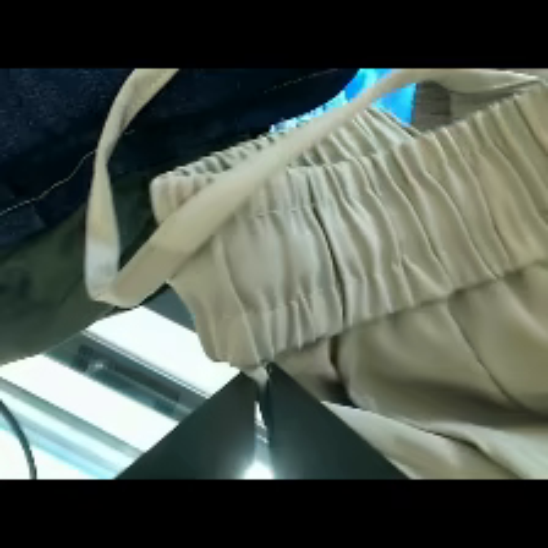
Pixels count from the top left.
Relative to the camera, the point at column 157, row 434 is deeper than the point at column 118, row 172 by 73 millimeters.
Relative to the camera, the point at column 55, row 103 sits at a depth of 206 millimeters.
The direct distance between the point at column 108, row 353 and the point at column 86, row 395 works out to 28 millimeters.
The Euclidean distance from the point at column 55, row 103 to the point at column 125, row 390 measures 173 millimeters.
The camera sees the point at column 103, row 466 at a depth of 336 millimeters.
